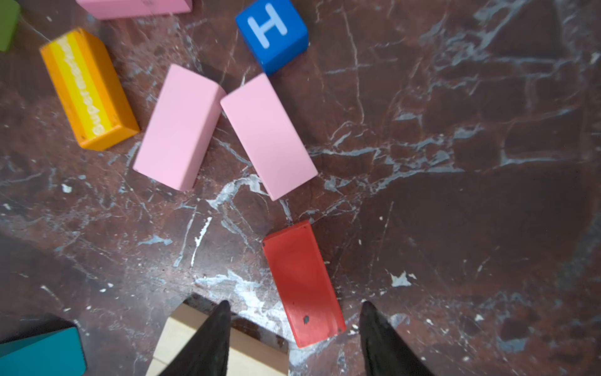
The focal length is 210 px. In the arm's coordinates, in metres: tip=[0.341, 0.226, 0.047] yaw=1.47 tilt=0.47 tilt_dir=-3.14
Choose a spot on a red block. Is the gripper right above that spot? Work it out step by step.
Red block: pixel (302, 279)
Going straight down, the gripper lands at: (293, 286)
Gap right in the picture ≈ 0.005 m
Gap up in the picture ≈ 0.003 m
Picture right, in the arm's axes = (cos(yaw), sin(yaw)) = (cos(1.47), sin(1.47)) = (0.101, 0.995)
Picture up, in the arm's axes = (-sin(yaw), cos(yaw)) = (-0.995, 0.101)
Move = gap right × picture right + gap up × picture up = 0.005 × (0.101, 0.995) + 0.003 × (-0.995, 0.101) = (-0.002, 0.005) m
Target = tip + move = (0.341, 0.226) + (-0.002, 0.005) = (0.339, 0.231) m
Length of the move = √((-0.002)² + 0.005²) = 0.005 m
Lined up (within 0.02 m)? 0.005 < 0.02, so yes
